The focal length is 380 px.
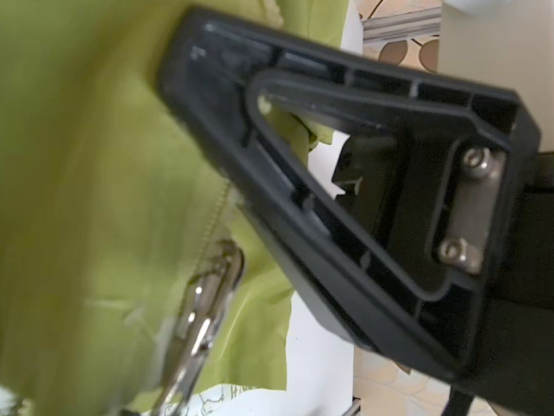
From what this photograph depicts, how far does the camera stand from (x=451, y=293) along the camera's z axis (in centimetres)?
9.5

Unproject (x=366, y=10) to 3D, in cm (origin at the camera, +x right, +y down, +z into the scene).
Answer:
(19.4, -39.0, 79.5)

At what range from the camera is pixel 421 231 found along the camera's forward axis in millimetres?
102

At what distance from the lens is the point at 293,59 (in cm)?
7.7

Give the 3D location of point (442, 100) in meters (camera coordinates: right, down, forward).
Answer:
(0.042, -0.026, 0.092)

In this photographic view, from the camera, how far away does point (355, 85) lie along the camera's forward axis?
0.278 ft

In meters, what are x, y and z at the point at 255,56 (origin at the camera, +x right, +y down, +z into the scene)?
(-0.004, -0.027, 0.074)

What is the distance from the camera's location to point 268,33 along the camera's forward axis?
7.1 centimetres

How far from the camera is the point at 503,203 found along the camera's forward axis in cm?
9.8

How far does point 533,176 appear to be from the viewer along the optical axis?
10.3cm

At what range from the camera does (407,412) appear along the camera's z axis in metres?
0.672

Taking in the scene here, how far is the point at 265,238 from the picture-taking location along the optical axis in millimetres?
100
